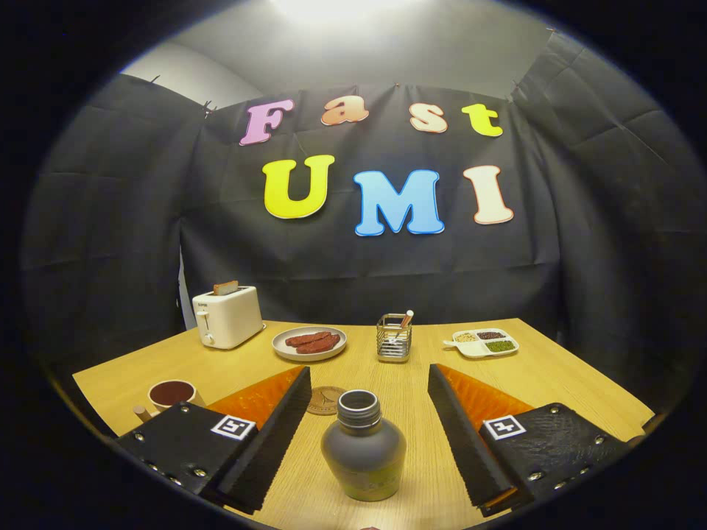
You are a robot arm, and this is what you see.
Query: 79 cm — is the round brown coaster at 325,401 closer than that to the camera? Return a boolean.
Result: true
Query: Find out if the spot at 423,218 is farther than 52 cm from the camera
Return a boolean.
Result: true
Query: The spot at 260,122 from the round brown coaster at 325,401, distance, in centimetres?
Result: 137.2 cm
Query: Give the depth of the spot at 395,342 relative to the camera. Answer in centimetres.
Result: 50.7 cm
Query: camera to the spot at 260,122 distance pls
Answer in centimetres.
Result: 98.8 cm
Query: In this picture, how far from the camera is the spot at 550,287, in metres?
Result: 0.664 m
